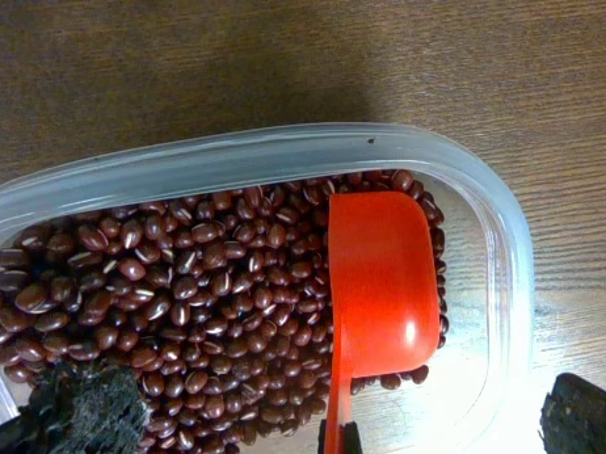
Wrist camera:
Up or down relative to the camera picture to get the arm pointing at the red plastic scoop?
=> up
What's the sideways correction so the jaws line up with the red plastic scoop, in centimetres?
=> 1.0 cm right
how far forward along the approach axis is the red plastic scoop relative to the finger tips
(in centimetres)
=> 3.7 cm
